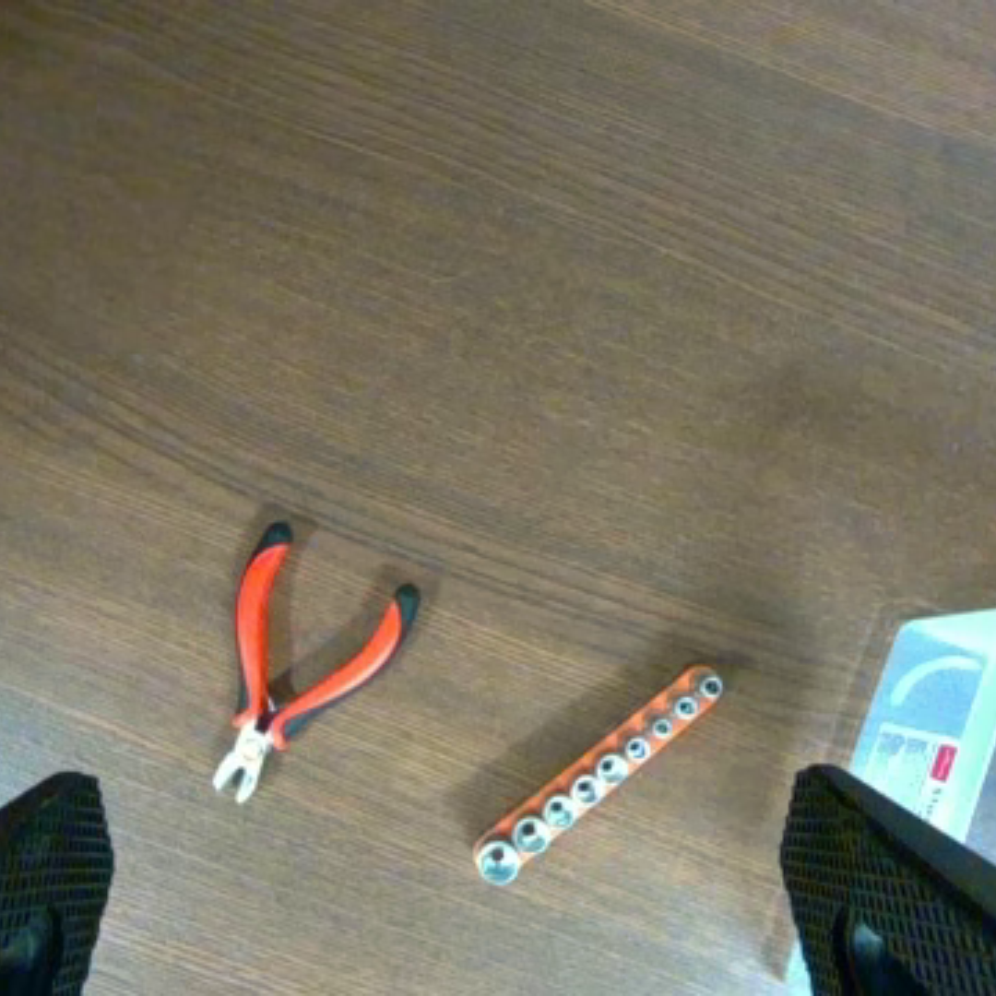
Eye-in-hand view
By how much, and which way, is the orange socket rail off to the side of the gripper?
7.2cm right.

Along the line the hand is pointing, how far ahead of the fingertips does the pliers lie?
21.3cm.

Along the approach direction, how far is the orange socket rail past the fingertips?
21.2cm.

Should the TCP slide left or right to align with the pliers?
Left.

